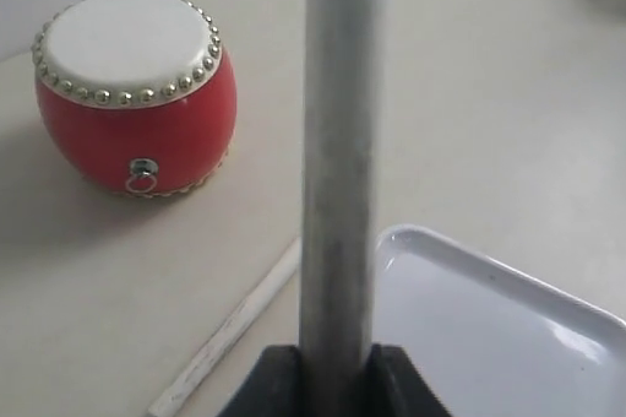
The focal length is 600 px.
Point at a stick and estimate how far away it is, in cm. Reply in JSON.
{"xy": [338, 146], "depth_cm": 9.6}
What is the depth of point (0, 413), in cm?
35.5
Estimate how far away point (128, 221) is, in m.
0.447
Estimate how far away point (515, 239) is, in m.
0.462
